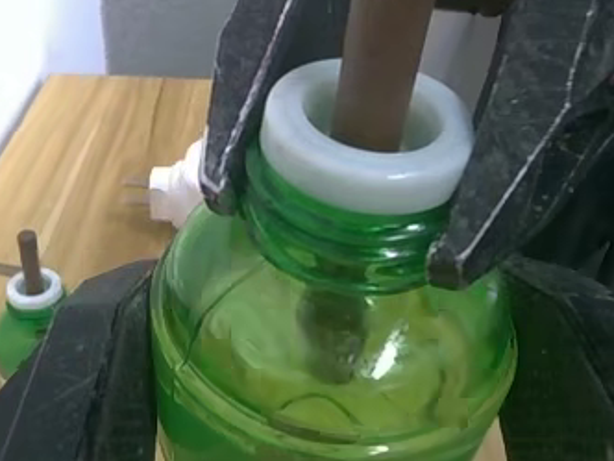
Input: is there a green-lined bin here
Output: Nope
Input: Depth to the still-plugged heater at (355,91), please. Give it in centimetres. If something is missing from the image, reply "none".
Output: none
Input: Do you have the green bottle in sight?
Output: Yep
